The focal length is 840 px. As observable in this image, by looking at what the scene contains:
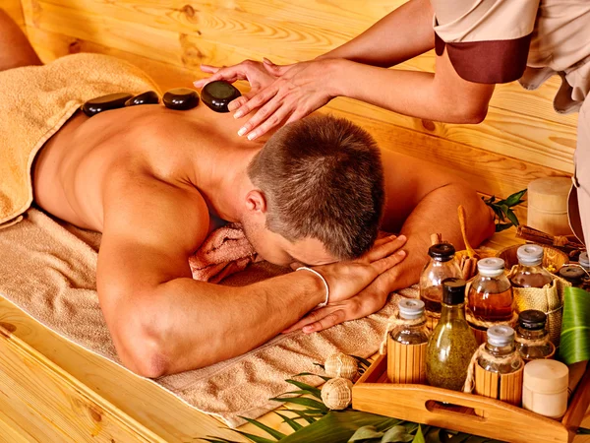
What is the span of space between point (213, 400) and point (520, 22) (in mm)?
905

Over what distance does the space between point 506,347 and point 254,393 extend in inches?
22.2

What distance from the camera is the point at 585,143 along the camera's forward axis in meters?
1.33

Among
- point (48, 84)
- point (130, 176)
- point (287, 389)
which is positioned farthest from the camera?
point (48, 84)

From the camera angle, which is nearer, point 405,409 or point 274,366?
point 405,409

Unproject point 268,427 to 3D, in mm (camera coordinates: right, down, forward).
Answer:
(-48, 377, 1539)

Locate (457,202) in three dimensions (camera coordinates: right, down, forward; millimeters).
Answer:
(413, -49, 2133)

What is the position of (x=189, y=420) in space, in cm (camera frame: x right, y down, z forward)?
(-20, 38, 162)

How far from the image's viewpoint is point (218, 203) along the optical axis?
2.09m

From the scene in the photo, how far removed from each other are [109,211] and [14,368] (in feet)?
1.40

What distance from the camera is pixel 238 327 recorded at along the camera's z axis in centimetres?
173

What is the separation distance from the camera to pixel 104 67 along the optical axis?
2.77 metres

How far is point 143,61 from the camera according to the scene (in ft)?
11.7

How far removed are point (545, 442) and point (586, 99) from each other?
0.56 meters

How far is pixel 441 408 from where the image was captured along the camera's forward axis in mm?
1435

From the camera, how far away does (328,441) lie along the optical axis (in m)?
1.45

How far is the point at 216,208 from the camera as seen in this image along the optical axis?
6.90ft

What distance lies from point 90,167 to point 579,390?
132 cm

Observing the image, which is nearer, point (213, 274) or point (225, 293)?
point (225, 293)

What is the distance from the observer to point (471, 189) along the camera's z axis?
222cm

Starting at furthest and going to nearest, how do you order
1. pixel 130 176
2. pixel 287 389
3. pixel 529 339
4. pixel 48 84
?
pixel 48 84 → pixel 130 176 → pixel 287 389 → pixel 529 339

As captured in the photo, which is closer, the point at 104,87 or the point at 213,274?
the point at 213,274

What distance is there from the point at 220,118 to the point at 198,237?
16.5 inches
